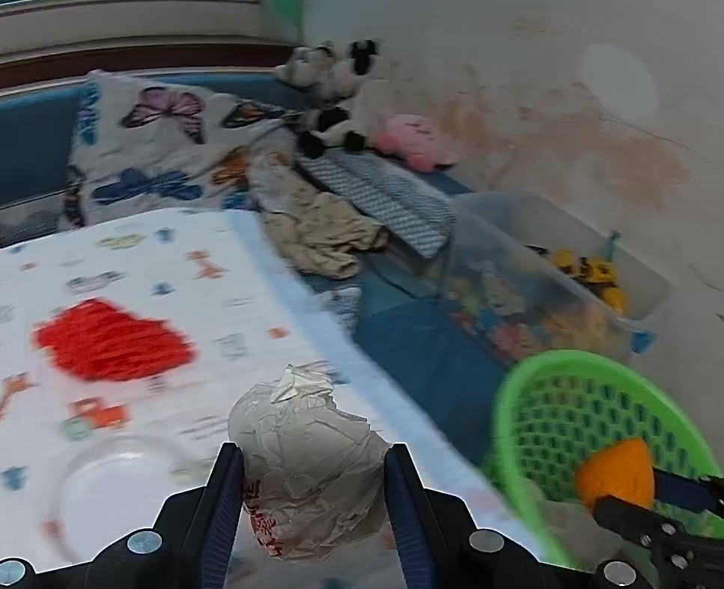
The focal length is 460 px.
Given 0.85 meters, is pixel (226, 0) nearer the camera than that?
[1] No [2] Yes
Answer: 1
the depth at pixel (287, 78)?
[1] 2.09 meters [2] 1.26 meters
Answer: 2
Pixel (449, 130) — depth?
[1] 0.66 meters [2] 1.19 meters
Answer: 2
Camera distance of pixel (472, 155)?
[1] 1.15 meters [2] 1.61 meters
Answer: 1
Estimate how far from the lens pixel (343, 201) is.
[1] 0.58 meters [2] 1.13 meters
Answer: 2
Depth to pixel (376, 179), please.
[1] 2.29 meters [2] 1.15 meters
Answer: 2
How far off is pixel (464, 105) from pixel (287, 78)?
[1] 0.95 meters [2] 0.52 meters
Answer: 2
